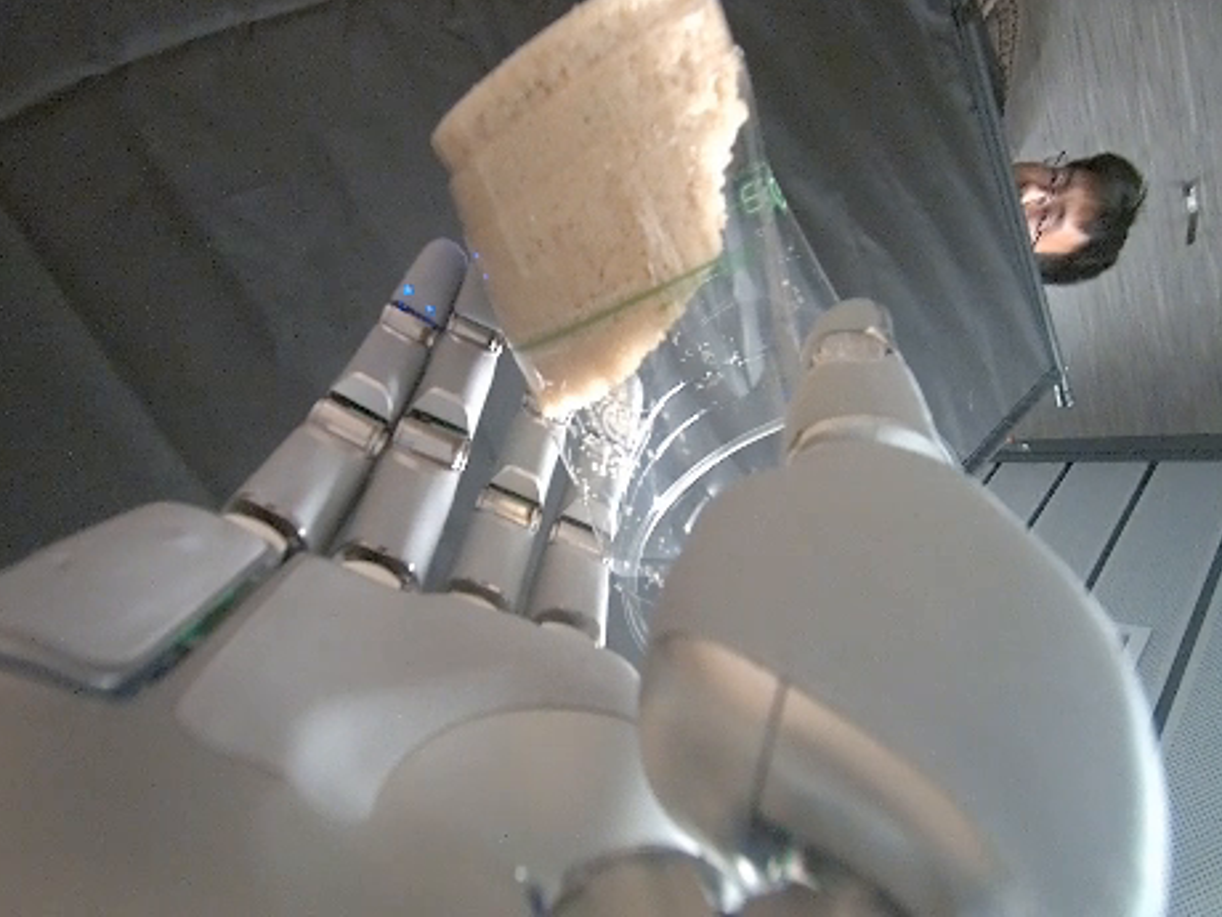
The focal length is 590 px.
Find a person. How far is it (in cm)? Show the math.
Pixel: (1063, 213)
Edges: (1076, 160), (1093, 278)
Apparent size = √((1093 − 1076)² + (278 − 160)²) = 119 px
Real size ≈ 21.7 cm
Depth = focal length × real size / apparent size = 590 × 21.7 / 119 = 107.6 cm
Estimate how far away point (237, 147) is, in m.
0.447
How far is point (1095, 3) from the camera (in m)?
1.487
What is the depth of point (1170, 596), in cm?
148.3
